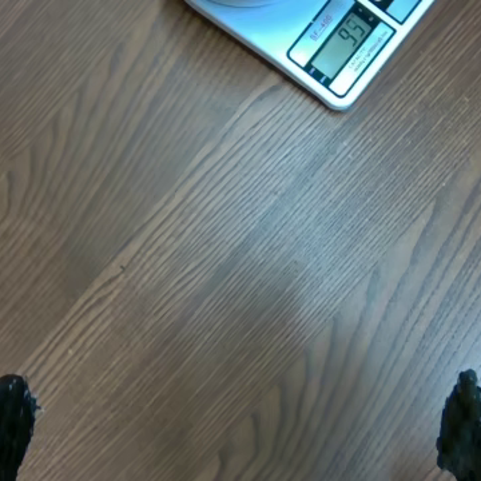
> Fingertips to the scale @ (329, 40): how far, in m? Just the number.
0.307
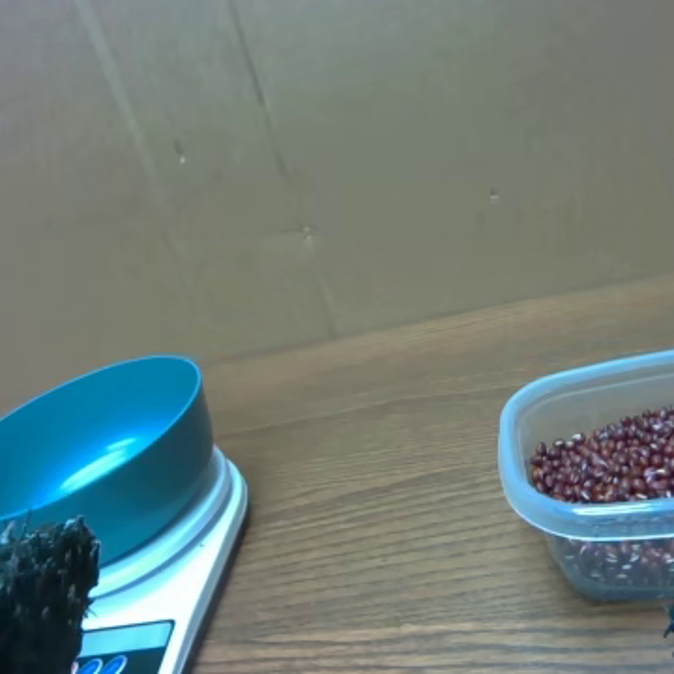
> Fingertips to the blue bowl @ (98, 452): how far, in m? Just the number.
0.418
